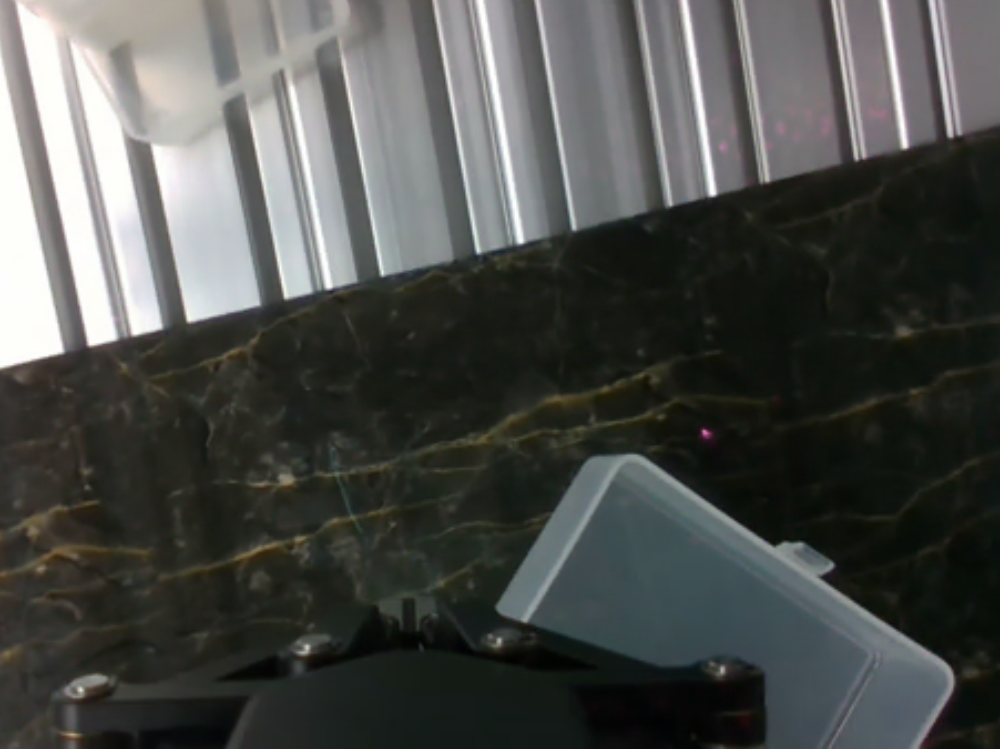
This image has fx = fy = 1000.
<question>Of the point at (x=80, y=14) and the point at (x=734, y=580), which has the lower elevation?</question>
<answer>point at (x=80, y=14)</answer>
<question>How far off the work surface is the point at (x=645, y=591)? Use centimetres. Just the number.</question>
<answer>11.0</answer>
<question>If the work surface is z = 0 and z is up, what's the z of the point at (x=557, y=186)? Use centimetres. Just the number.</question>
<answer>0.0</answer>
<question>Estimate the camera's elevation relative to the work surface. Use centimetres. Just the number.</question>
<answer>40.3</answer>
